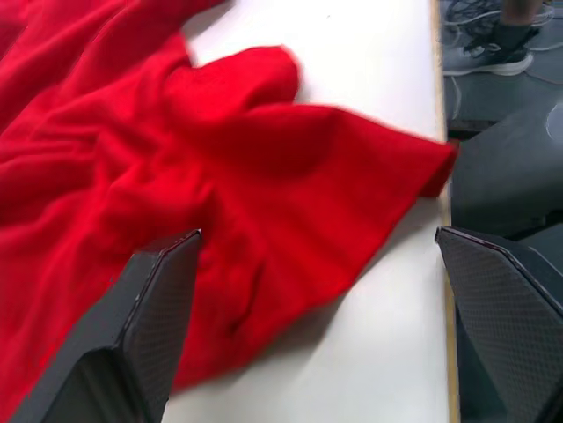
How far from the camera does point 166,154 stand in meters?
0.15

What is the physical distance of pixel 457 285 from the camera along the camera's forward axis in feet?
0.30

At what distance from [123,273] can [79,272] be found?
68 mm

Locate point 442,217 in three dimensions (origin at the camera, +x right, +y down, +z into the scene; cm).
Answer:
(5.7, 0.2, 12.1)

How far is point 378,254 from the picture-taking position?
113mm

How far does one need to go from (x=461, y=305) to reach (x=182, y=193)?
0.10 m

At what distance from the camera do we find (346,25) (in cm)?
19.5

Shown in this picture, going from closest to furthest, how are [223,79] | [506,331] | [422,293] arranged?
[506,331]
[422,293]
[223,79]

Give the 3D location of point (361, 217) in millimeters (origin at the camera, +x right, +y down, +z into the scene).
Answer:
(26, 2, 113)

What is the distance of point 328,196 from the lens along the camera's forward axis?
0.12 meters

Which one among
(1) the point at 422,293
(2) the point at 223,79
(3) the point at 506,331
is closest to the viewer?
(3) the point at 506,331

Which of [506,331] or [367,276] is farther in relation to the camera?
[367,276]

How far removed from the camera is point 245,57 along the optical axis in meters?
0.17

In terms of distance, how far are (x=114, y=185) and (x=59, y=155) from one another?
51 millimetres

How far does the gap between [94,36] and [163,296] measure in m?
0.20

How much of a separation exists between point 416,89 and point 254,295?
4.39 inches

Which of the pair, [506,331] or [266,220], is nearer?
[506,331]

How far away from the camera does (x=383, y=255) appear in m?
0.12

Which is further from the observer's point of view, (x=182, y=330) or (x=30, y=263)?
(x=30, y=263)

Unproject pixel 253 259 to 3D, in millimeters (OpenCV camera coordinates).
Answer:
(-9, 16, 111)

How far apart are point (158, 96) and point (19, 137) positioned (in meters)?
0.08

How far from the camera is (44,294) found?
12.6 cm

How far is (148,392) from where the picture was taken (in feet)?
0.21
